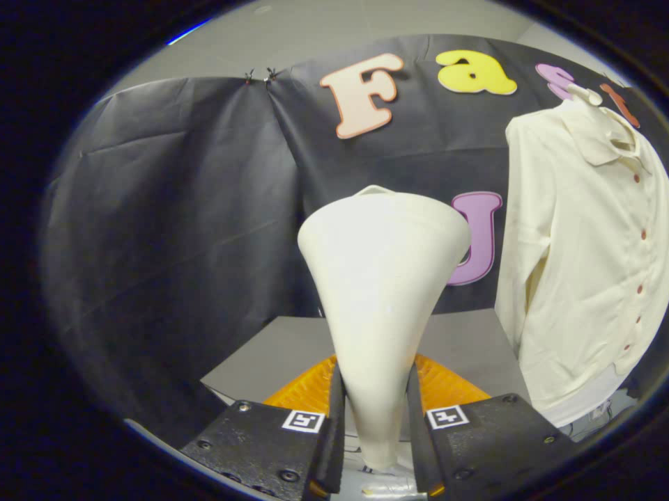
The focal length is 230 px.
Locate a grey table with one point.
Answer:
(463, 341)

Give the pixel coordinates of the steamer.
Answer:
(382,278)

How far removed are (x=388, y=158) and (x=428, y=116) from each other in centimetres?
17.5

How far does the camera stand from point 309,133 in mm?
582

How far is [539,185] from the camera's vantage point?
0.530 feet

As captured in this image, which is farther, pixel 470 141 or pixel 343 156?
pixel 343 156

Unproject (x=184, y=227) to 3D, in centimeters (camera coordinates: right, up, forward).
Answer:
(-39.3, 6.9, 49.4)

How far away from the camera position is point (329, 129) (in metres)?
0.559

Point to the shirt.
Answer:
(589, 264)

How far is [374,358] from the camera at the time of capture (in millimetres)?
99

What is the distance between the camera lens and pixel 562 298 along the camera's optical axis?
0.504 ft

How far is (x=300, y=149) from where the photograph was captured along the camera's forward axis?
0.598 m

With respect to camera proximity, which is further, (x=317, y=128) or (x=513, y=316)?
(x=317, y=128)

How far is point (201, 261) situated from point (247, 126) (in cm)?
46.2

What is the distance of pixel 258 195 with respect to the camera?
23.46 inches

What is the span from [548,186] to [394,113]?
468mm

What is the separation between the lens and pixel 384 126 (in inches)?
19.72

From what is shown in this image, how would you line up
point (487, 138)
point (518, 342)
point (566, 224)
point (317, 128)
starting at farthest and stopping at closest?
point (317, 128) > point (487, 138) > point (518, 342) > point (566, 224)

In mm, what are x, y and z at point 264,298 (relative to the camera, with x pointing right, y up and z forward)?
(-203, -150, 615)

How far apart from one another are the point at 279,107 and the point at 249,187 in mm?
325
